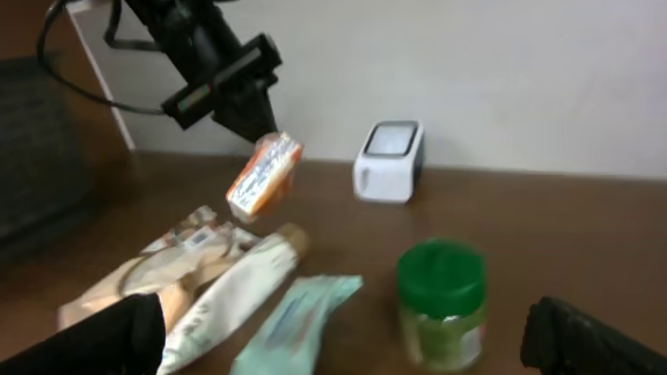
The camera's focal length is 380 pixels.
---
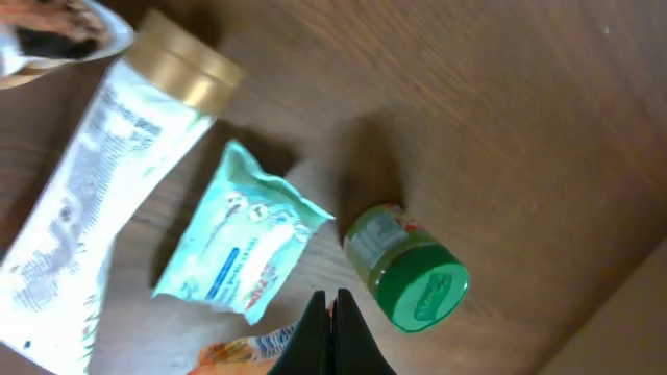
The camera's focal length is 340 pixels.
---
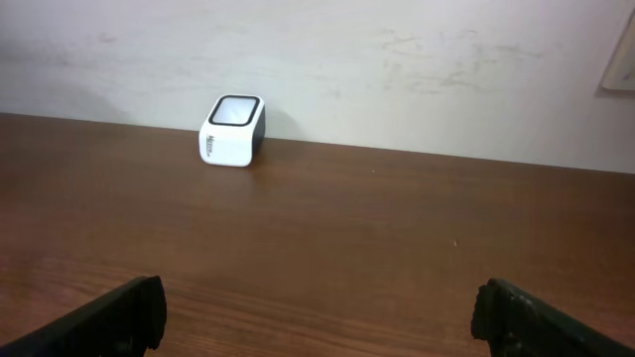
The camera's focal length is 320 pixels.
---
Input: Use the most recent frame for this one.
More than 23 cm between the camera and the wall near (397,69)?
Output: Yes.
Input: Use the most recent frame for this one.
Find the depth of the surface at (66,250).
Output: Around 35.7 cm.
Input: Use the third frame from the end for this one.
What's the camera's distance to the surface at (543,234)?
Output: Around 43.9 cm.
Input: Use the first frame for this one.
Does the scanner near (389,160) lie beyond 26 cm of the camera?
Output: Yes.
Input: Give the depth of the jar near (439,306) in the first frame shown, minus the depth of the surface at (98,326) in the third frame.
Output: 19.5 cm.
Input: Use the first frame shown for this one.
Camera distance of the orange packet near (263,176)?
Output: Around 30.4 cm.
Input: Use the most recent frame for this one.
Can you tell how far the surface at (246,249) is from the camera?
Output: Around 36.6 cm.
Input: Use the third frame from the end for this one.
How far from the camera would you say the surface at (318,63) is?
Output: Around 67.6 cm.
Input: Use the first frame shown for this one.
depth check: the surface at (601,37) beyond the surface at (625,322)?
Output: Yes.
